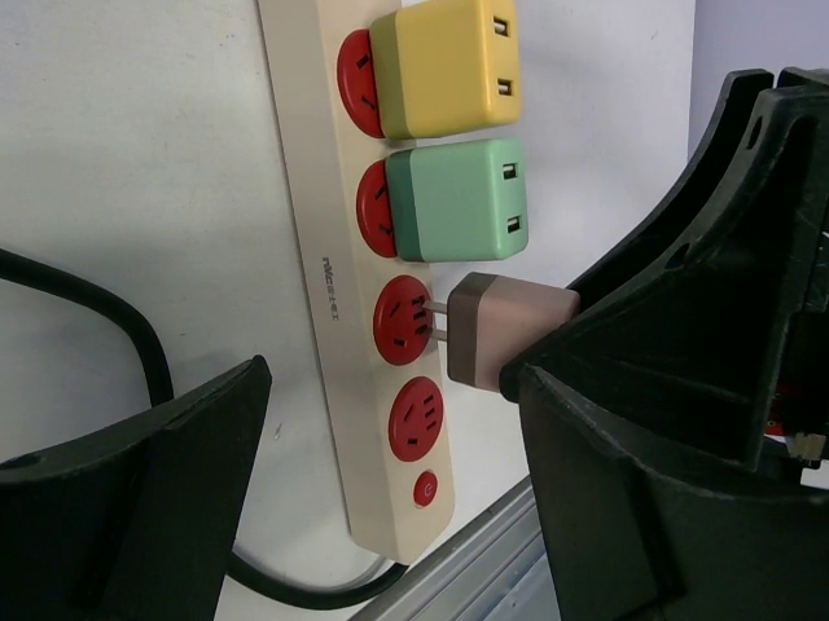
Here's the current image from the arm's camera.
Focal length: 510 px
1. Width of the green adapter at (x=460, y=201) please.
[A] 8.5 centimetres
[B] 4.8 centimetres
B
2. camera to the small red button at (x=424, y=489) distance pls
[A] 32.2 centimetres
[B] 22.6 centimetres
B
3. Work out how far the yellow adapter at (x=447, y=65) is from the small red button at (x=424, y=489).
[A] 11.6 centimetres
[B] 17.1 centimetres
B
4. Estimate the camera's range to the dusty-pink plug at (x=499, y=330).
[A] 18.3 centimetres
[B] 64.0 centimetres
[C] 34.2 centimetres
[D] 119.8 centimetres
A
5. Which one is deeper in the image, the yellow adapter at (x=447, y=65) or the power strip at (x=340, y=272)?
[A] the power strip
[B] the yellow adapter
A
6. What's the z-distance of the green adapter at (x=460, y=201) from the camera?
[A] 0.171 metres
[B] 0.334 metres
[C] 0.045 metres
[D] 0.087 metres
A
